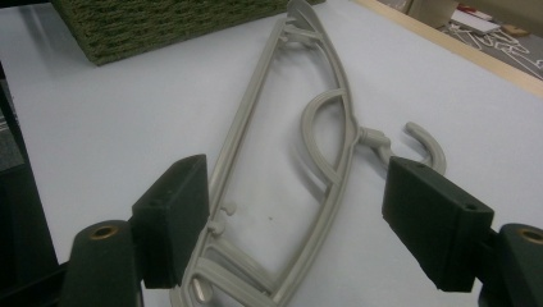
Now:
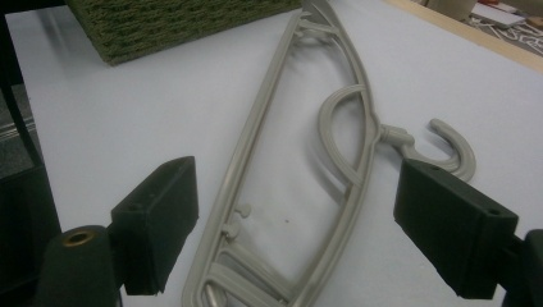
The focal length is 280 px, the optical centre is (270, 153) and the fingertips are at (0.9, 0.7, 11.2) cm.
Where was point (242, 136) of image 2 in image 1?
[228, 137]
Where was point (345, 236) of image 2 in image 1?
[324, 231]
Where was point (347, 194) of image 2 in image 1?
[327, 193]
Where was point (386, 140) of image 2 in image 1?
[364, 141]
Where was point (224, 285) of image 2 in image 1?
[211, 279]
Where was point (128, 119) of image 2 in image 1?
[115, 120]
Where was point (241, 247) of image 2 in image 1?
[226, 243]
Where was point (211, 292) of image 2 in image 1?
[198, 285]
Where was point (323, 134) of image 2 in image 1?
[305, 136]
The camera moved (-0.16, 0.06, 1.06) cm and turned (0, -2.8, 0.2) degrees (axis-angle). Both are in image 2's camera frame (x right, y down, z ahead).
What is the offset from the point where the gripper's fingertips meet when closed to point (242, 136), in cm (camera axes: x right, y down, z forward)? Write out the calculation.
In image 1: (228, 137)
Lens distortion: small
With the camera's turn undone = (228, 137) rotated by (0, 2.8, -0.2) degrees = (242, 137)
Disparity in y = 137 - 136 = 1 px, too small to triangulate
Depth by eye ≈ 24.2 cm
Right of the camera = (x - centre x) · depth / focal length = (242 - 270) · 24.2 / 280 = -2.4 cm
Down from the camera = (y - centre y) · depth / focal length = (136 - 153) · 24.2 / 280 = -1.5 cm
Offset = (right, down, depth) - fingertips = (-2.4, -1.5, 24.2) - (0.9, 0.7, 11.2) = (-3.3, -2.2, 13.0) cm
If I closed now, would that point be between the fingertips? no
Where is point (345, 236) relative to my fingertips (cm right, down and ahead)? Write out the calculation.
In image 1: (324, 231)
Lens distortion: small
With the camera's turn undone = (324, 231) rotated by (0, 2.8, -0.2) degrees = (339, 232)
Disparity in x = 339 - 345 = -6 px, too small to triangulate
Depth by eye ≈ 18.8 cm
Right of the camera = (x - centre x) · depth / focal length = (345 - 270) · 18.8 / 280 = 5.0 cm
Down from the camera = (y - centre y) · depth / focal length = (236 - 153) · 18.8 / 280 = 5.6 cm
Offset = (right, down, depth) - fingertips = (5.0, 5.6, 18.8) - (0.9, 0.7, 11.2) = (4.1, 4.9, 7.6) cm
If I closed now, would that point be between the fingertips? no
